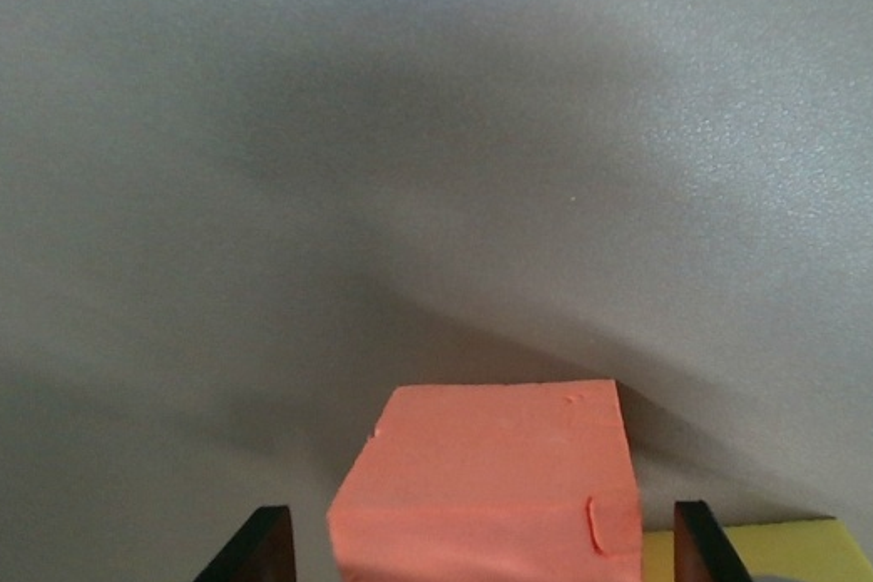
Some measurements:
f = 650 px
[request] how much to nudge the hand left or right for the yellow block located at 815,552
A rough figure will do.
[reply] Right by 87 mm
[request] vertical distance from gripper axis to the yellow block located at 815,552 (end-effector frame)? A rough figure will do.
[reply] Down by 14 mm
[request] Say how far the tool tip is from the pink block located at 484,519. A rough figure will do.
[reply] 43 mm
